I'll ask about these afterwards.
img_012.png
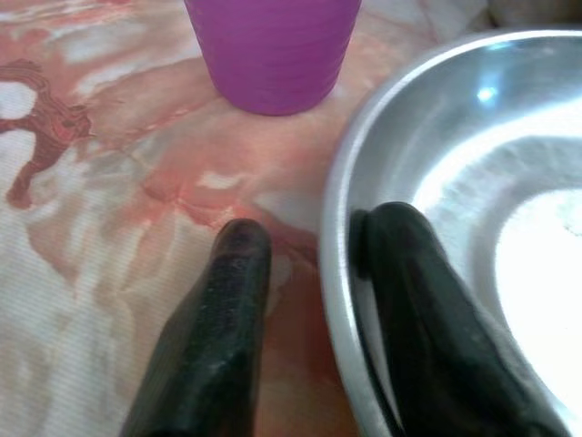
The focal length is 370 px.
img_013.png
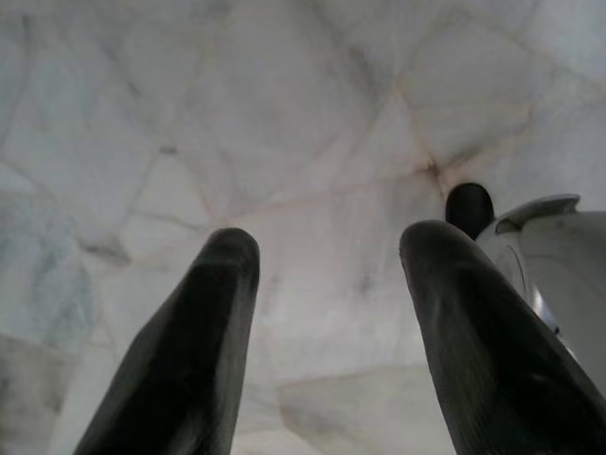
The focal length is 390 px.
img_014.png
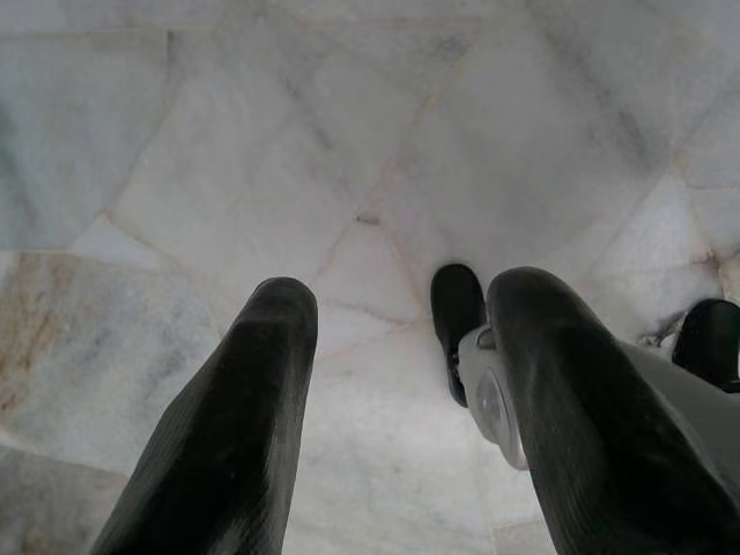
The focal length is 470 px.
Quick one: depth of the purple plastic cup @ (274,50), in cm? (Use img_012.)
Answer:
Looks like 12.0 cm.
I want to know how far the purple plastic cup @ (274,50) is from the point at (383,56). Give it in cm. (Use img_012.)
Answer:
About 8.1 cm, straight-line.
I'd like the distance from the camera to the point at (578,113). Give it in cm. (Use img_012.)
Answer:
12.9 cm or so.
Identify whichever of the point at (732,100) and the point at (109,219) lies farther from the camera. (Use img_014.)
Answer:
My answer is the point at (109,219).
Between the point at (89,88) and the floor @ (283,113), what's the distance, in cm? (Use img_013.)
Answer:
Looks like 44.4 cm.
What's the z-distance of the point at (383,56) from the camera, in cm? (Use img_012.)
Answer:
Roughly 17.9 cm from the viewpoint.
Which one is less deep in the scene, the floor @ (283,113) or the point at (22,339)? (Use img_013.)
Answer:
It's the floor @ (283,113).
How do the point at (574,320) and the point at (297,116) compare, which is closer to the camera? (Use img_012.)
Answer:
the point at (574,320)
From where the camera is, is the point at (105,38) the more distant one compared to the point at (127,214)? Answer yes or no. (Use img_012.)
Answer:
yes
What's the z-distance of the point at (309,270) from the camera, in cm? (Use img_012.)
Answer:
Somewhere near 11.7 cm.
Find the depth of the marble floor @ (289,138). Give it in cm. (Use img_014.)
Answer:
Close to 68.9 cm.
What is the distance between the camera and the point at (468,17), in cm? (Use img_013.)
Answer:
The depth is 59.8 cm.
